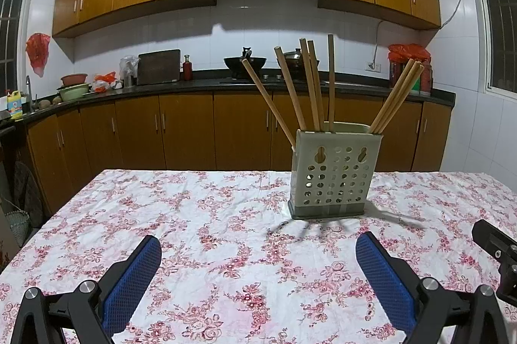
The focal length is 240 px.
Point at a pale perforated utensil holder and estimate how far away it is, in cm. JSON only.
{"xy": [332, 177], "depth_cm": 34.7}
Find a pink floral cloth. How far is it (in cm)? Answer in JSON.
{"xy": [260, 310], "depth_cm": 21.5}
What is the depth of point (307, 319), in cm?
20.2
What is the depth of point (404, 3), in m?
1.32
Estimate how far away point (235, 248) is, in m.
0.30
